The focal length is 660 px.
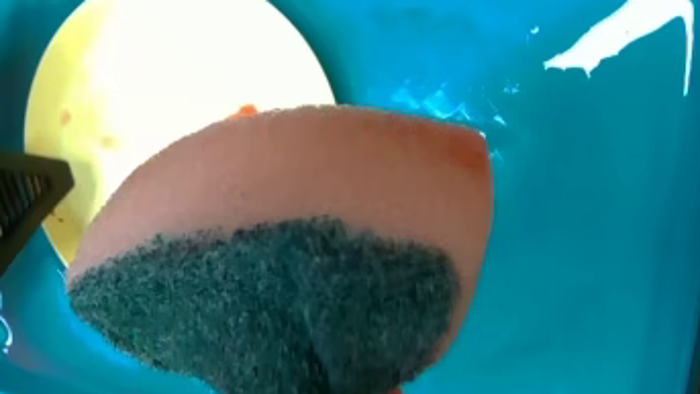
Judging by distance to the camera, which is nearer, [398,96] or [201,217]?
[201,217]

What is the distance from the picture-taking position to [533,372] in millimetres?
318

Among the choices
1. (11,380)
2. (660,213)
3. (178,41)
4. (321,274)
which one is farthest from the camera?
(11,380)

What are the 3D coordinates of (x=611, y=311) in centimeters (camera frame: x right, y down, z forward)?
(11.6, 5.1, 30.3)

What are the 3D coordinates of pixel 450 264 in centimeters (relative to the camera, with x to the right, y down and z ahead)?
(1.2, 0.8, 7.9)

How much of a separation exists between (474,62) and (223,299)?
0.818 feet

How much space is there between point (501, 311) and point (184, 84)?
0.20 metres

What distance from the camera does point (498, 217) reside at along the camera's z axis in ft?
1.02

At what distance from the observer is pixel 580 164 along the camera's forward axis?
0.975 feet

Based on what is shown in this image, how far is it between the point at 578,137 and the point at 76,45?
0.27 meters

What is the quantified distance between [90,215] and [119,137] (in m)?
0.05

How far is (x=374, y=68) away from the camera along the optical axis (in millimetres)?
317

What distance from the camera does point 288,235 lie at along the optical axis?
2.92 inches

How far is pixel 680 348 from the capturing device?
0.29 m

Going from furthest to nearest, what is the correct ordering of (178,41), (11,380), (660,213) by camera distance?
(11,380) > (178,41) > (660,213)

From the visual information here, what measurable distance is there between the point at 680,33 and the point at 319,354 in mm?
258

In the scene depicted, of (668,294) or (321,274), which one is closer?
(321,274)

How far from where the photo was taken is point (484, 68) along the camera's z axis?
0.30 meters

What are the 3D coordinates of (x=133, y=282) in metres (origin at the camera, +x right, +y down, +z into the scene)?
(-0.026, 0.010, 0.078)

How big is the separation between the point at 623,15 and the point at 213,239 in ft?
0.85

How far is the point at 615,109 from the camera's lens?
11.39 inches

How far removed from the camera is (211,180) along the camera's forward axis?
80mm

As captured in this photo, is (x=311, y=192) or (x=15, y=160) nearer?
(x=311, y=192)
